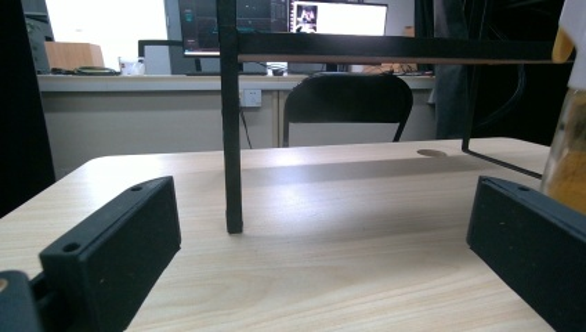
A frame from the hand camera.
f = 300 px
distance from camera to the shelf rack at (230, 139):
24 centimeters
pixel (122, 217) vs pixel (559, 80) closest:
pixel (122, 217)
real distance pixel (277, 111) to the shelf rack at (230, 139):
137 centimeters
which farther pixel (126, 233) vs pixel (230, 154):
pixel (230, 154)
pixel (82, 74) / pixel (122, 217) distance:
165 centimeters
pixel (277, 111) depth:
159 centimeters
